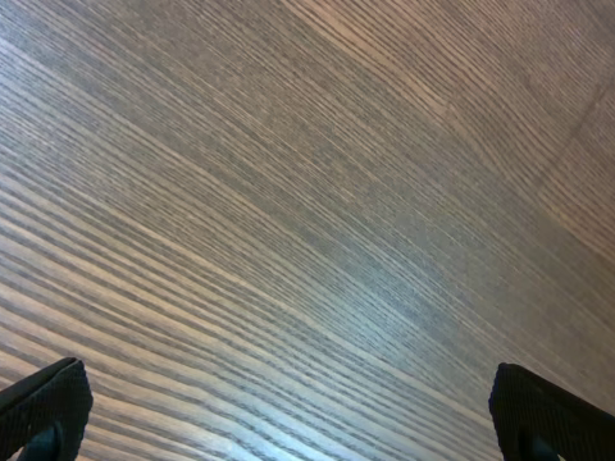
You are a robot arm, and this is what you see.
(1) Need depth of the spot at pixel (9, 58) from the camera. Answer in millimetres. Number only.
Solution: 159
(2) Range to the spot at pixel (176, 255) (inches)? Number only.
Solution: 7.3
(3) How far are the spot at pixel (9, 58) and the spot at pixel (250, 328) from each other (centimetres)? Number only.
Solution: 15.3
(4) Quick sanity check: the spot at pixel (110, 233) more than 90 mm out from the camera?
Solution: yes
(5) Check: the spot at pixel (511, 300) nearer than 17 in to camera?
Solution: yes
